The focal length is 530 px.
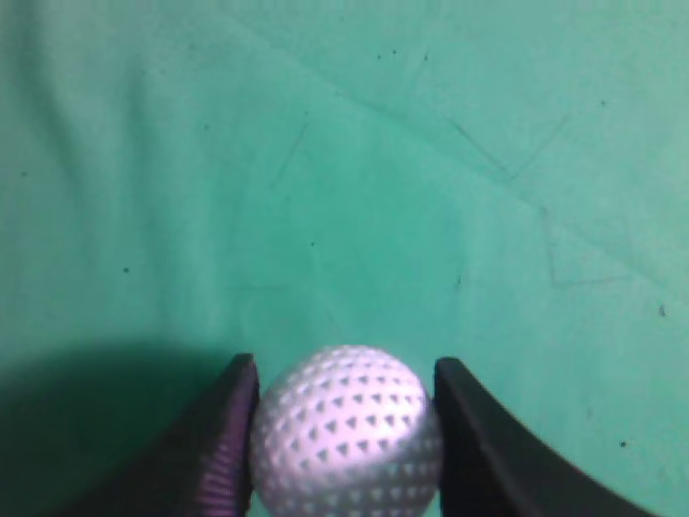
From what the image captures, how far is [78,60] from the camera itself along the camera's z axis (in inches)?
8.35

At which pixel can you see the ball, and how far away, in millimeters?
(347, 431), 91 millimeters

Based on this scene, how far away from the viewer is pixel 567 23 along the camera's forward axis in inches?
8.12

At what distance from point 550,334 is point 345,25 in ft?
0.481

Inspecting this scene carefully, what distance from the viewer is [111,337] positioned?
216 mm

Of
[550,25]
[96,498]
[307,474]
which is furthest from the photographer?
[550,25]

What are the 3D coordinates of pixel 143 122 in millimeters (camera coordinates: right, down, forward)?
(-81, -47, 213)

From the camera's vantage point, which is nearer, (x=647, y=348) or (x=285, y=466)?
(x=285, y=466)

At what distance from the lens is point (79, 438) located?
0.716 feet

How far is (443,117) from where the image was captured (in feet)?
0.685

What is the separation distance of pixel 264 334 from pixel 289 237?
4.1cm

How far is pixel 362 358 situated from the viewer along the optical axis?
10.3cm

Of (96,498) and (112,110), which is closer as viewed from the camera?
(96,498)

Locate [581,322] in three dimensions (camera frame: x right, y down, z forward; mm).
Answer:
(93, 33, 211)

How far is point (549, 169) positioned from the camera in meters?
0.209

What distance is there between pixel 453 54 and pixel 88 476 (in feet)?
0.739

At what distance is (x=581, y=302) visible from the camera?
210 mm

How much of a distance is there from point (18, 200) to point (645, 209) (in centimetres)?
24.9
